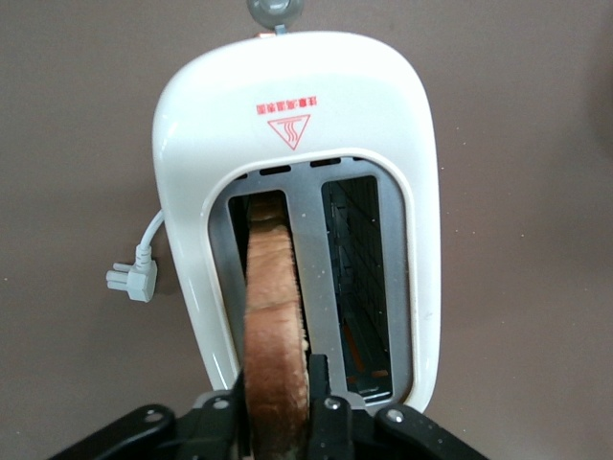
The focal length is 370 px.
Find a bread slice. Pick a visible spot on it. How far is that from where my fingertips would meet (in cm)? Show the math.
Where the fingertips would meet: pixel (286, 374), depth ≈ 16.4 cm
Bread slice: pixel (275, 344), depth ≈ 11.7 cm
Forward = object depth − fingertip depth = 11.7 − 16.4 = -4.7 cm
Right of the fingertips ≈ -0.1 cm
Down from the fingertips ≈ -2.7 cm
Total distance = √(forward² + right² + down²) = √((-4.7)² + (-0.1)² + (-2.7)²) = 5.4 cm
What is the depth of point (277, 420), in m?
0.119
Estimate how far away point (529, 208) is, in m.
0.358
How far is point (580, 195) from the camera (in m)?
0.360
